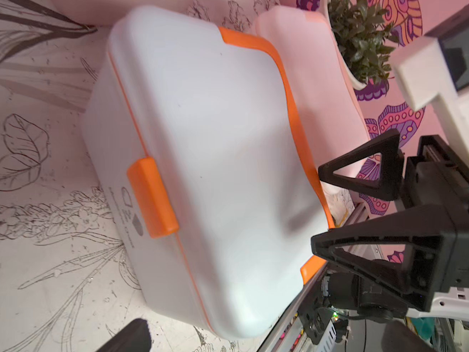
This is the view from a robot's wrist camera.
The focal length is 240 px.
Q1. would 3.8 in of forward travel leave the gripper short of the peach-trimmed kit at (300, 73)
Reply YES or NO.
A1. YES

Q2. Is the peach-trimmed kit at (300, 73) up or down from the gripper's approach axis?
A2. Shift up.

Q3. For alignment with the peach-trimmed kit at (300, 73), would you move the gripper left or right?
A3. Right, no doubt.

